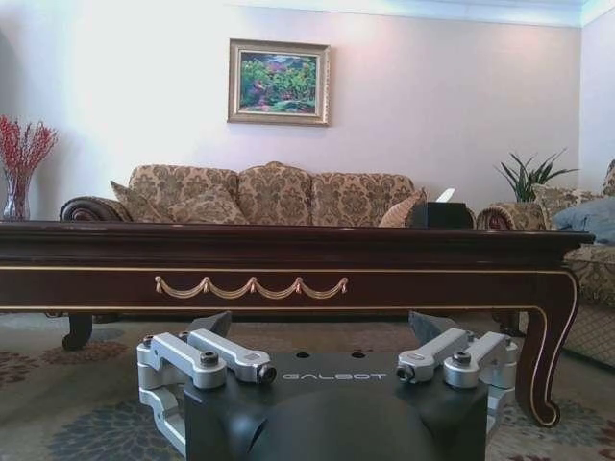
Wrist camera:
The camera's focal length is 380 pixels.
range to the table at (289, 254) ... 0.9 meters
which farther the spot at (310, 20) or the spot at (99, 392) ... The spot at (310, 20)
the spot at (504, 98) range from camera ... 3.1 meters
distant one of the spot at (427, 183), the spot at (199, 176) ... The spot at (427, 183)
